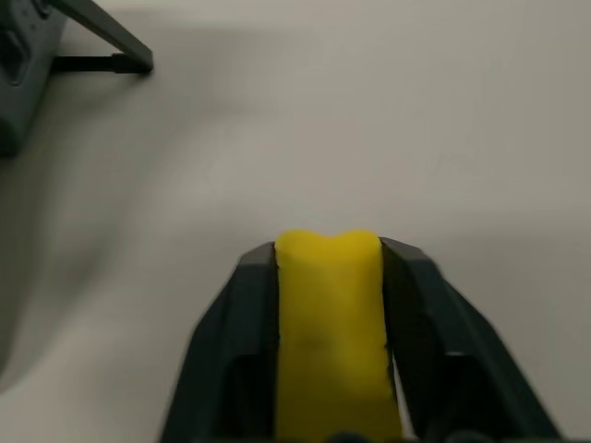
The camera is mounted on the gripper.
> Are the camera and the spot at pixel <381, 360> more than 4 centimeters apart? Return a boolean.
True
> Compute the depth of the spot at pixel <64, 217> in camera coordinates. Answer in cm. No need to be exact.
Around 13 centimeters.
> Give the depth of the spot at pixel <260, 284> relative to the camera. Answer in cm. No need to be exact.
Around 7 centimeters.
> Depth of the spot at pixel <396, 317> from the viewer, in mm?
Around 80 millimeters.
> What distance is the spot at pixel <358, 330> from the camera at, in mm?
Around 83 millimeters.
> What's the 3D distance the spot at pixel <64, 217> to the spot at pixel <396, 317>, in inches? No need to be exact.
Around 5 inches.
